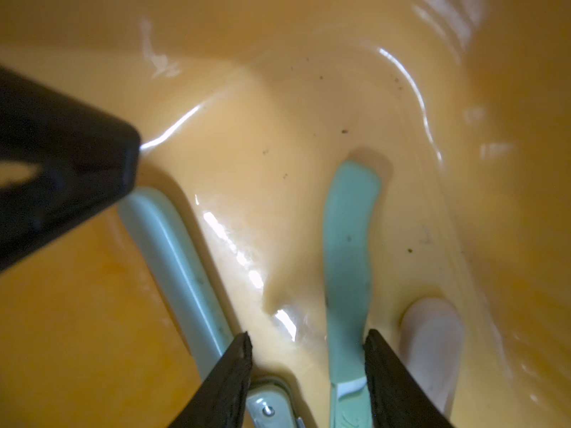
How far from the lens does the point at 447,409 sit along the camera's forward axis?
0.10m

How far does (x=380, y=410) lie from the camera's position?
7.8 cm

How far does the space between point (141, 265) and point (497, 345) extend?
158 millimetres

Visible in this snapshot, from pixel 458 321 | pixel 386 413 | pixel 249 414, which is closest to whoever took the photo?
pixel 386 413

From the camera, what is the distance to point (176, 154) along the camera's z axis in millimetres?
103

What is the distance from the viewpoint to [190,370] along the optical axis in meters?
0.12

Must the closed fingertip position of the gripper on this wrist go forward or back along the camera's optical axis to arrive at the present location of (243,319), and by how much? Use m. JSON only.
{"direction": "forward", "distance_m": 0.019}

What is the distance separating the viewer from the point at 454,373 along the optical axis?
0.317ft

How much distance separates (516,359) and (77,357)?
0.561 feet

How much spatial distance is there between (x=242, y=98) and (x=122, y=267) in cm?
8.4

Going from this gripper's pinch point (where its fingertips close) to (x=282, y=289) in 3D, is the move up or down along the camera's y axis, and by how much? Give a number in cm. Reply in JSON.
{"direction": "up", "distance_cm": 1.8}

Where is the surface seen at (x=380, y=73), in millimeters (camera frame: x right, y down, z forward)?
(35, -47, 83)

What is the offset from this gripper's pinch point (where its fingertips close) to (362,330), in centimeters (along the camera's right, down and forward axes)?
(2.5, -0.3, 0.5)

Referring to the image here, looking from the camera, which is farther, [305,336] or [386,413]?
[305,336]

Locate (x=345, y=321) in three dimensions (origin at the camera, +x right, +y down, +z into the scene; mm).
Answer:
(26, 43, 100)

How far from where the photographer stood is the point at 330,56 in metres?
0.09

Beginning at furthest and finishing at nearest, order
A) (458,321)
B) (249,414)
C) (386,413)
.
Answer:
1. (249,414)
2. (458,321)
3. (386,413)

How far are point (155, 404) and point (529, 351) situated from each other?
0.15 metres

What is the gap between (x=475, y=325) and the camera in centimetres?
9.6

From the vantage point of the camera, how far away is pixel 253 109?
0.09m

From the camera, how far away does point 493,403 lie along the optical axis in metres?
0.10

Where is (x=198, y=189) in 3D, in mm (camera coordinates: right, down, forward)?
(-36, -10, 105)

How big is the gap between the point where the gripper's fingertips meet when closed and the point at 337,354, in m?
0.02

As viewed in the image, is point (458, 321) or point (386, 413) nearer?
point (386, 413)

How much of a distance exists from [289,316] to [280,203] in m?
0.05

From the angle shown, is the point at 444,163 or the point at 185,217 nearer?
the point at 444,163

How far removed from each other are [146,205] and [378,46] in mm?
103
